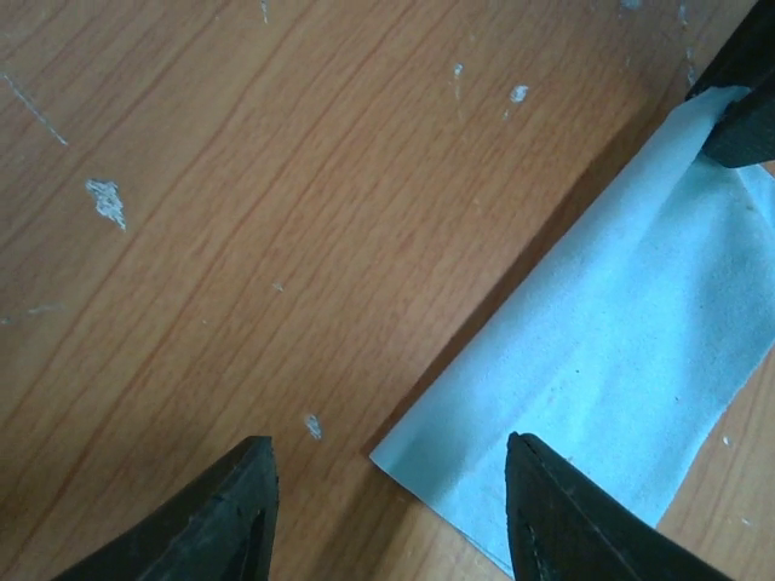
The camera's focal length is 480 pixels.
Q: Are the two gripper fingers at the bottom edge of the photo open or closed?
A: Open
Q: Looking at the image, how far left or right of the fingertips is the cloth @ (606, 363)?
A: Right by 5.7 centimetres
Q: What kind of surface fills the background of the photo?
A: A scuffed wood-grain surface
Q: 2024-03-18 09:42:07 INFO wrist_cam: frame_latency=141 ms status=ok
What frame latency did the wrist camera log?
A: The logged frame latency was 141 ms.
Q: How far should the end effector advance along its axis to be level with the cloth @ (606, 363)?
A: 3.5 centimetres
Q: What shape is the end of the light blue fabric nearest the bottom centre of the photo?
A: It comes to a pointed corner.
